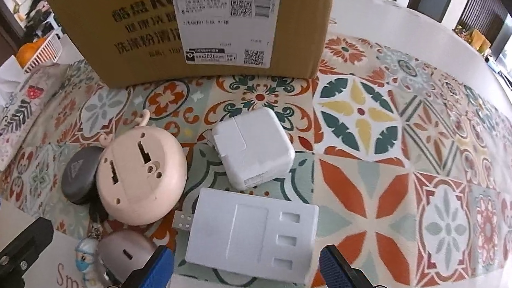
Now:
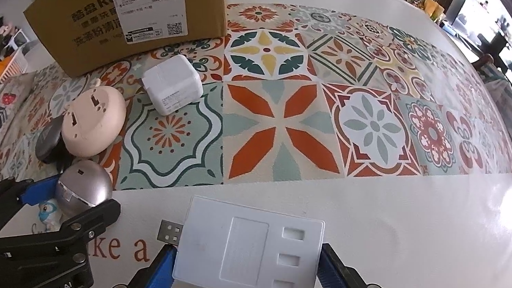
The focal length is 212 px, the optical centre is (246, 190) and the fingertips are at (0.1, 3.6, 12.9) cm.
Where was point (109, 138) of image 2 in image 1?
[164, 210]
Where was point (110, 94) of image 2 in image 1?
[166, 148]
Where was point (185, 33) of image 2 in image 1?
[266, 66]
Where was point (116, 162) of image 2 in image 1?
[172, 236]
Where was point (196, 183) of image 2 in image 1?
out of view
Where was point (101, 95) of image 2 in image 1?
[152, 145]
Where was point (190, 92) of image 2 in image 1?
[279, 170]
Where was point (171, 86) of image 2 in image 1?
[258, 162]
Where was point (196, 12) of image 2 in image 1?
[288, 42]
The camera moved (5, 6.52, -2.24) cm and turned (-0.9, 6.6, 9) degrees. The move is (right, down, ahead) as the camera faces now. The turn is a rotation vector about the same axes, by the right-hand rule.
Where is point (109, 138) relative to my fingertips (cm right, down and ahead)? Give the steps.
Same point in image 1: (164, 210)
Lens distortion: too large to triangulate
Estimated depth ~ 14.7 cm
Right of the camera ~ -11.5 cm
Down from the camera ~ -4.3 cm
From the fingertips = (right, down, depth) - fingertips = (-11.5, -4.3, 14.7) - (0.1, 3.6, 12.9) = (-11.6, -7.9, 1.8) cm
Between the fingers? no
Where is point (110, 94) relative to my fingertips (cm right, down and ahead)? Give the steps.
Same point in image 1: (166, 148)
Lens distortion: too large to triangulate
Estimated depth ~ 14.4 cm
Right of the camera ~ -11.9 cm
Down from the camera ~ -8.5 cm
From the fingertips = (right, down, depth) - fingertips = (-11.9, -8.5, 14.4) - (0.1, 3.6, 12.9) = (-12.0, -12.1, 1.5) cm
Between the fingers? no
